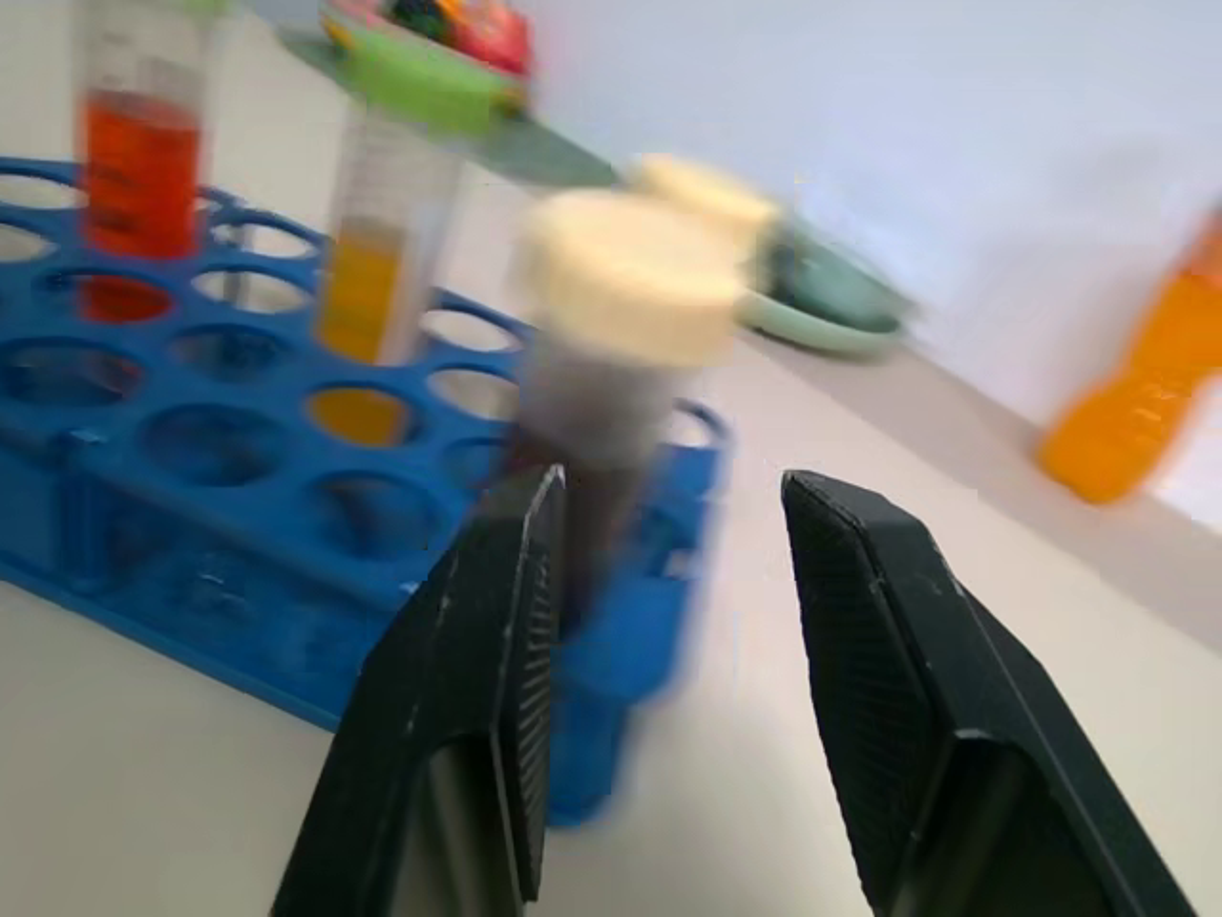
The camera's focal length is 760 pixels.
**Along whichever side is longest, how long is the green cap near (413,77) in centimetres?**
3.2cm

